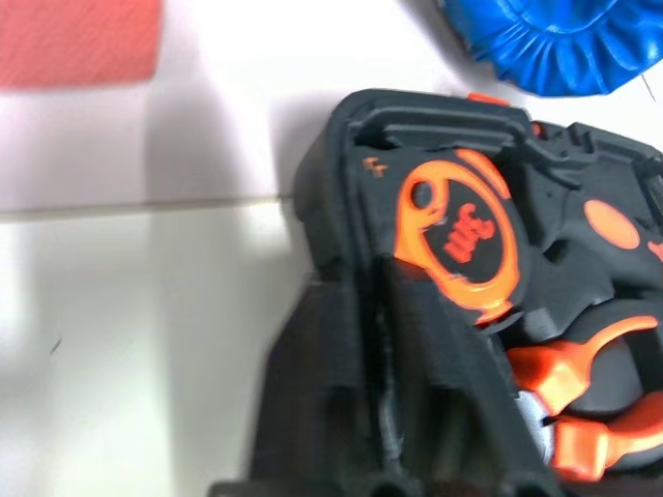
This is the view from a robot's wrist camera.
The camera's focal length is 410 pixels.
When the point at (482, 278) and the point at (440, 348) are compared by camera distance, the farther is the point at (482, 278).
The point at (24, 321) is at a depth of 9.4 cm.
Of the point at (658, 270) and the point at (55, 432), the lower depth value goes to the point at (55, 432).
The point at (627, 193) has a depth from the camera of 17.0 cm.
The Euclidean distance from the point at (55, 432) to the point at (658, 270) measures 20.1 cm.
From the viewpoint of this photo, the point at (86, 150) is 10.8 cm away.
